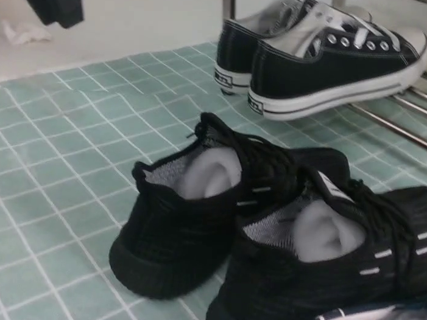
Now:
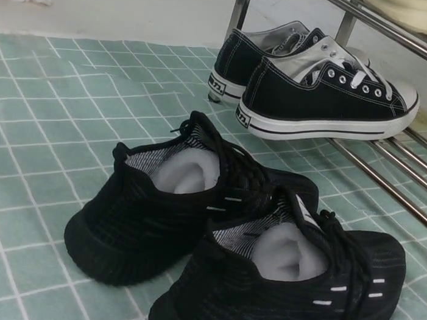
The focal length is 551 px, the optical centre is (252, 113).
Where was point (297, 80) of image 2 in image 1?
[299, 55]
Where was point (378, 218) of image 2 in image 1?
[415, 170]
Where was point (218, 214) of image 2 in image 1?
[248, 208]
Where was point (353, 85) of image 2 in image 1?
[357, 45]
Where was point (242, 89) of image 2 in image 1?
[248, 76]
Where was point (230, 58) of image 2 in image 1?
[229, 50]
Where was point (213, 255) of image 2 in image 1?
[248, 252]
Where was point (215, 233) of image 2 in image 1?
[248, 229]
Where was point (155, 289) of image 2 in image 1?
[206, 294]
